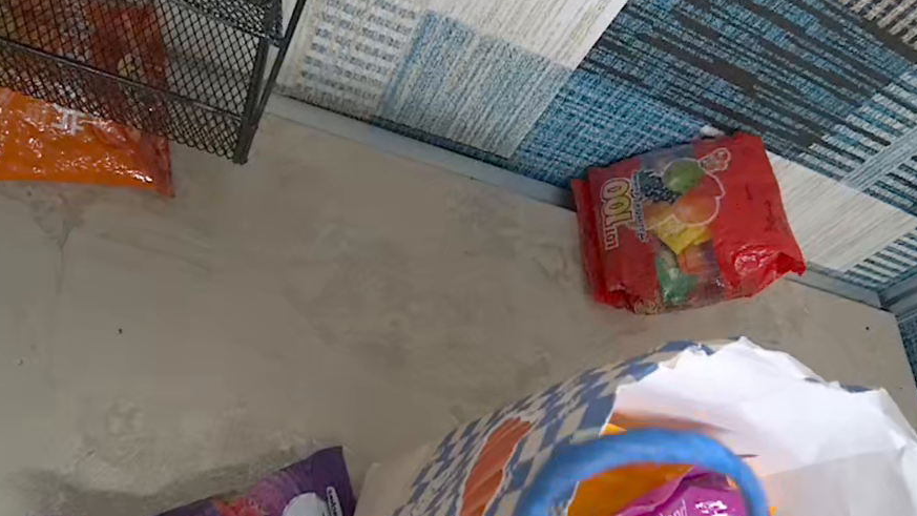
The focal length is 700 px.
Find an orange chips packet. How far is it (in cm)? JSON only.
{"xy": [30, 145], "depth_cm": 41.5}
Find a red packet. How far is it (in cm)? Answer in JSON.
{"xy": [688, 223], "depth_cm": 58.4}
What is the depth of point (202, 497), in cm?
39.8
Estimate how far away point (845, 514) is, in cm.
33.5
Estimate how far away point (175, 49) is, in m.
0.504
